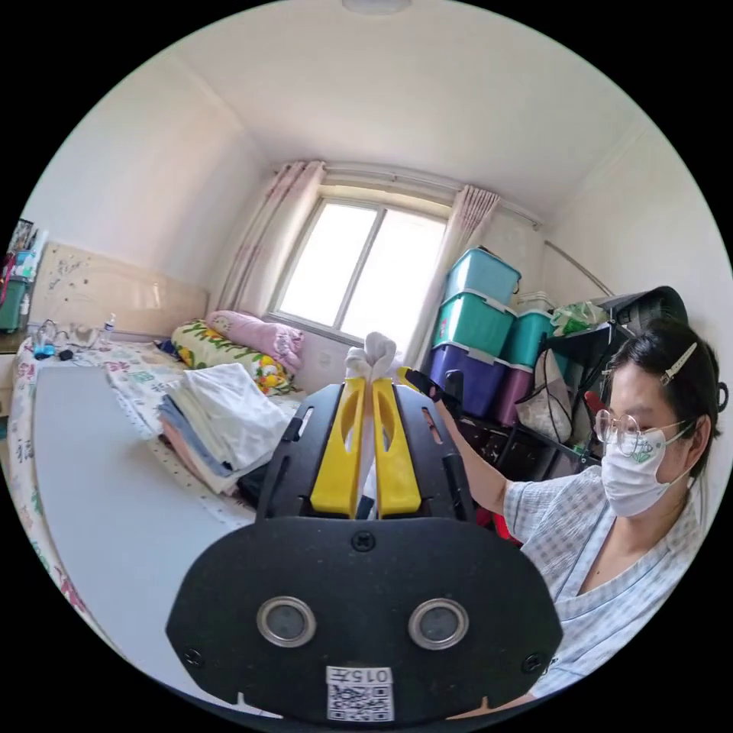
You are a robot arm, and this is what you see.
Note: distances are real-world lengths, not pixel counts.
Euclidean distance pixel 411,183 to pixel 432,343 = 195.3 cm
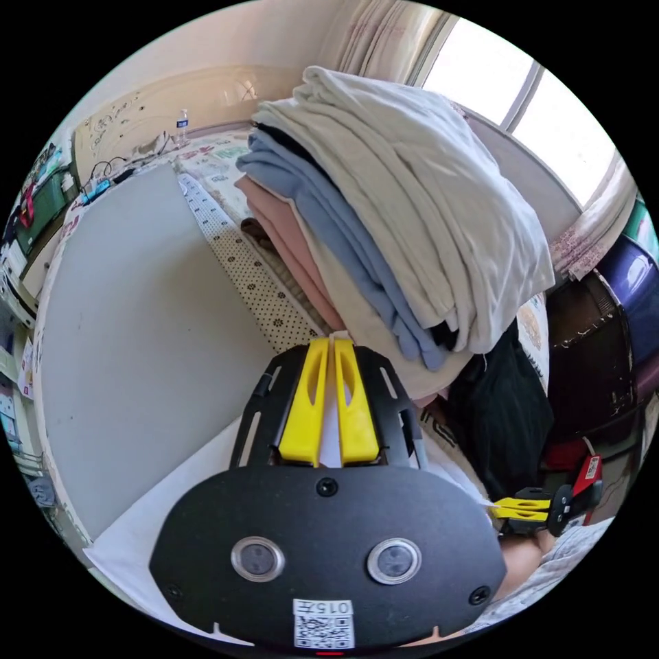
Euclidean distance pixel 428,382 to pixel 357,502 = 17.7 cm
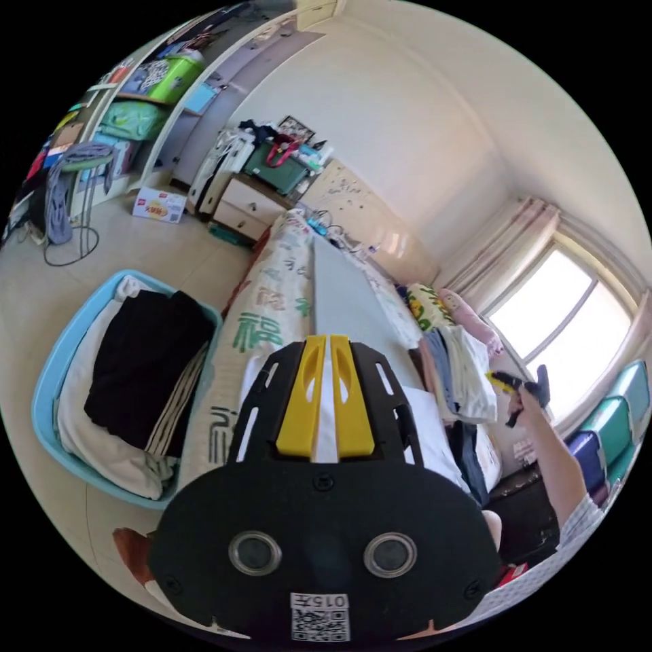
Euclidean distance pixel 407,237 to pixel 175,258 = 273.7 cm
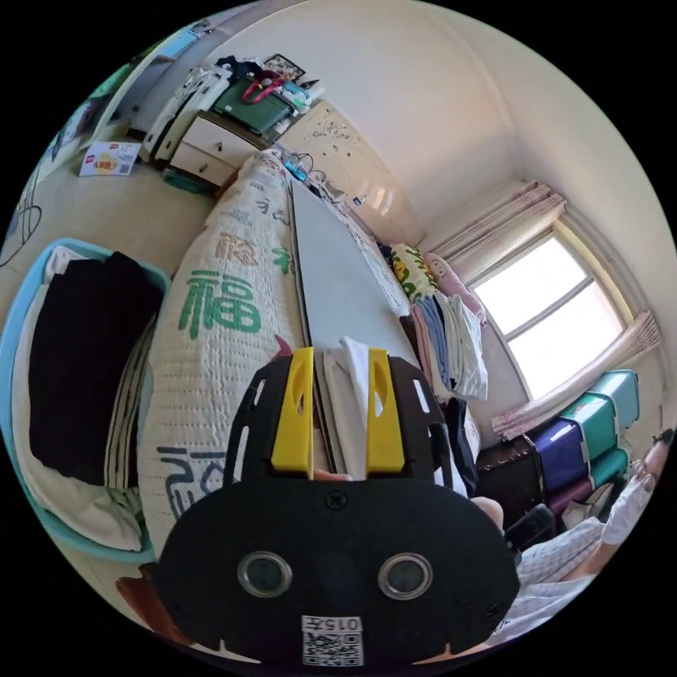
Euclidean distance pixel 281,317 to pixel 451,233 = 306.0 cm
